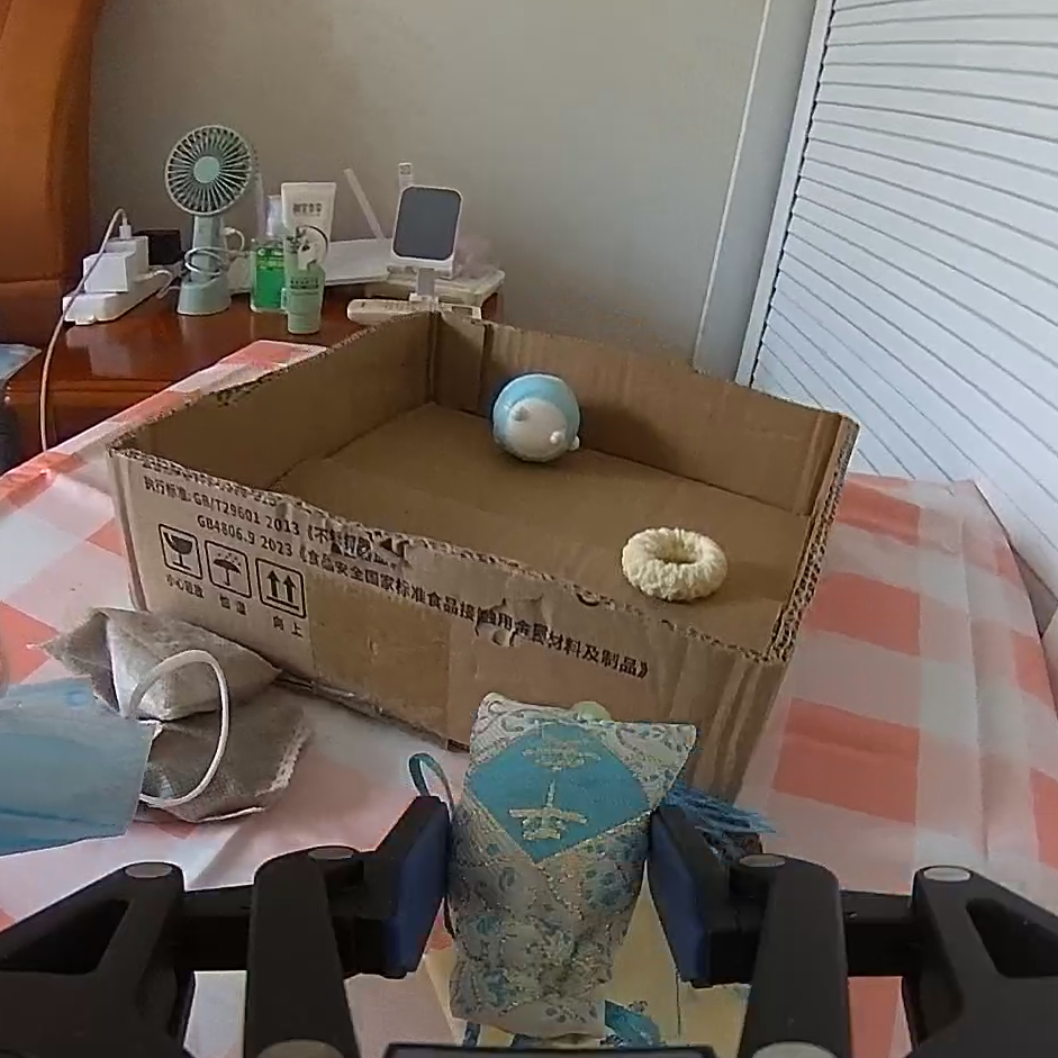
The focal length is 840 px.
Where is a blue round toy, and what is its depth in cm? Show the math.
Location: (536, 410)
Opposite edges: (536, 373), (536, 461)
Apparent size = 461 - 373 = 88 px
Physical size ≈ 4.7 cm
Depth = focal length · physical size / apparent size = 840 · 4.7 / 88 = 44.9 cm
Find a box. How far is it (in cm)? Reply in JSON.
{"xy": [318, 461], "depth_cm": 41.6}
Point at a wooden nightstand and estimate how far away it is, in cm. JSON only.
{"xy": [106, 364], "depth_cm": 68.9}
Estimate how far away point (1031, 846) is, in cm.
27.6
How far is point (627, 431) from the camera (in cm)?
46.6
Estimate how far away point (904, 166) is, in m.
0.64
